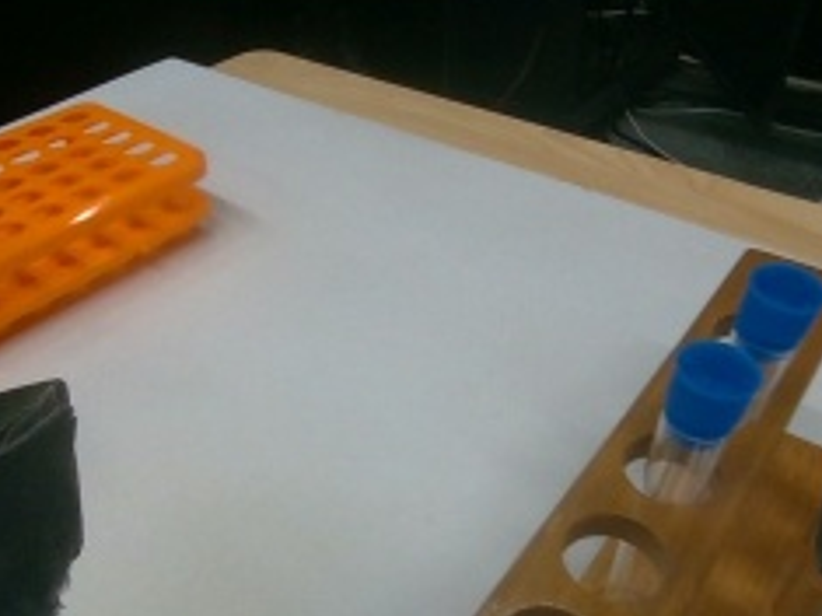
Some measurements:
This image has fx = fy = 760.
Would pulling the blue-capped test tube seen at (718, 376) to the right bring it closer to the centre of the photo?
Answer: no
Say the blue-capped test tube is blown leftward. Does it drift toward the edge or the middle of the image?
Answer: the middle
